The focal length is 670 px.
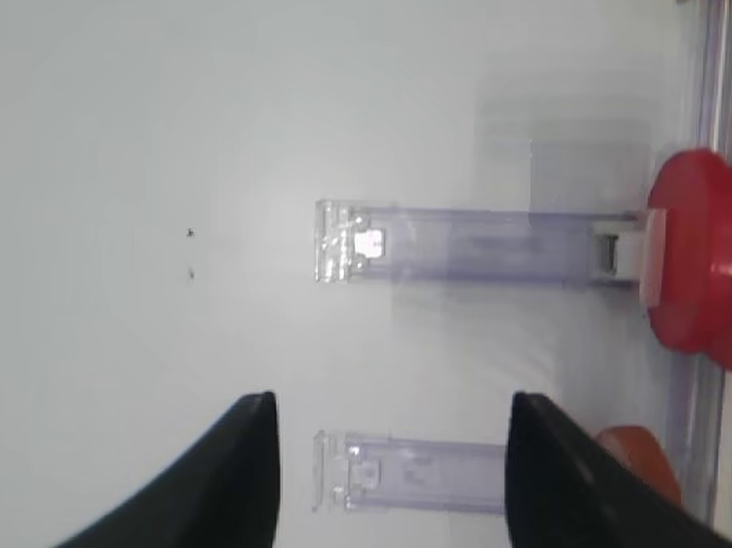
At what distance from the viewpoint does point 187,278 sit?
1.084ft

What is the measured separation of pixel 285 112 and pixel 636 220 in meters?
0.165

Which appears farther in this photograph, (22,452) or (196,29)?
(22,452)

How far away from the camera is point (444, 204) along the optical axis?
1.024 ft

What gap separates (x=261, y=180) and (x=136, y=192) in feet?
0.201

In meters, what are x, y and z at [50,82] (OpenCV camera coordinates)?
(-0.148, -0.090, 0.324)

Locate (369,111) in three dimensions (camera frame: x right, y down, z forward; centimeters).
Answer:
(0.2, -7.5, 31.0)

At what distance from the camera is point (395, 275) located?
0.319 m

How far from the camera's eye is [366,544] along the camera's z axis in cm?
33.9

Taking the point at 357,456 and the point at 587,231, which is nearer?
the point at 587,231

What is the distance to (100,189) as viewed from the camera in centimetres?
32.9

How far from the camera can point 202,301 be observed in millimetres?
331

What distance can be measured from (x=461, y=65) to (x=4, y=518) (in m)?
0.323

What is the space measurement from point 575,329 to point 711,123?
10.9 centimetres

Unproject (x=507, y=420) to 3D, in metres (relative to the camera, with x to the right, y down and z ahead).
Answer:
(0.068, 0.070, 0.323)

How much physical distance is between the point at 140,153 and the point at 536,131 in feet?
0.608

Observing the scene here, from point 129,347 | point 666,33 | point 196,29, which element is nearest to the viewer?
point 666,33

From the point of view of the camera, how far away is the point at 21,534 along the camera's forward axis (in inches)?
14.19

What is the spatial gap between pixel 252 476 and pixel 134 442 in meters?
0.268

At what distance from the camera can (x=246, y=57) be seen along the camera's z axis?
31.3 centimetres

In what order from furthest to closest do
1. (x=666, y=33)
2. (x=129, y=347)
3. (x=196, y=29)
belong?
1. (x=129, y=347)
2. (x=196, y=29)
3. (x=666, y=33)

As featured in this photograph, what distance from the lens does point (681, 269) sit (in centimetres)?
24.6

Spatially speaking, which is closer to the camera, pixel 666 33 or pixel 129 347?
pixel 666 33
